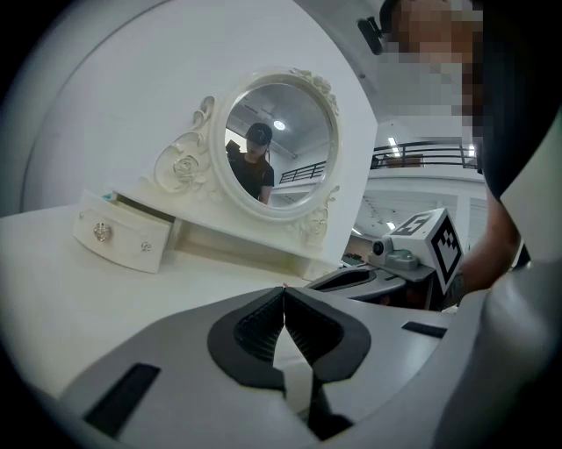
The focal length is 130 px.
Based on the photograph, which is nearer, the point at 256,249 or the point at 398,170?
the point at 256,249

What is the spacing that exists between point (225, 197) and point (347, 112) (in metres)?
0.741

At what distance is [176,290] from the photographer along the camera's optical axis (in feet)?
0.483

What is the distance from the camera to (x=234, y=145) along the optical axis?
0.368 m

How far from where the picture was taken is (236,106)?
333mm

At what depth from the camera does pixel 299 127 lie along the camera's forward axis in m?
0.485

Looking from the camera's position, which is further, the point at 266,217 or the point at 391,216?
the point at 391,216

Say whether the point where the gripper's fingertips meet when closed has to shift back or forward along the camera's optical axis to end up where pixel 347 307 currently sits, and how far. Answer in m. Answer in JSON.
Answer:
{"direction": "back", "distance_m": 0.043}

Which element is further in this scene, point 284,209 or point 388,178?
point 388,178

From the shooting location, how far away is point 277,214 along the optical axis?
451mm

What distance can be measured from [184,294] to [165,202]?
0.267m

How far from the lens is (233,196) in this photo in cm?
36.7

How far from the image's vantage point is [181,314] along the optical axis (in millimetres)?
56

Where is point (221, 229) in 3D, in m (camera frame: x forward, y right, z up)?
(0.287, -0.135, -0.013)

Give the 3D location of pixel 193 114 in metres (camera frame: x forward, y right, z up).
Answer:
(0.272, -0.249, 0.311)

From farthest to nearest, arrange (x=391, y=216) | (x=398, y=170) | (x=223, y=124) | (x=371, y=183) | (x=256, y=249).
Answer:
(x=391, y=216) → (x=371, y=183) → (x=398, y=170) → (x=256, y=249) → (x=223, y=124)

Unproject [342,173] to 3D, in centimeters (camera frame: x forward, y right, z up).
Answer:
(58.6, 29.7, 24.5)

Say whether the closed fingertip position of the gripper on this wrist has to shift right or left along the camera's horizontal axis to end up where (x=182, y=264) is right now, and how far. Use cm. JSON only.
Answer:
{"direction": "left", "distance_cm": 19.8}

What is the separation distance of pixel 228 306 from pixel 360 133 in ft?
3.212

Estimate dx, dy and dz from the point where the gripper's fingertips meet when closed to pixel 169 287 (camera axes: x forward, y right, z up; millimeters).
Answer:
(34, -167, -37)

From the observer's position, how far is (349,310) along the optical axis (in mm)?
62

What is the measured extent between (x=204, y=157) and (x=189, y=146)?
0.053 meters

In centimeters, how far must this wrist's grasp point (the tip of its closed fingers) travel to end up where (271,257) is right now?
37.4

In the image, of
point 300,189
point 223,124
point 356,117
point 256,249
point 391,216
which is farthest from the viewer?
point 391,216

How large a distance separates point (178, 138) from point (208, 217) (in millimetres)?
240

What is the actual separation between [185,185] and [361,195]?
912 millimetres

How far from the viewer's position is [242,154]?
391 millimetres
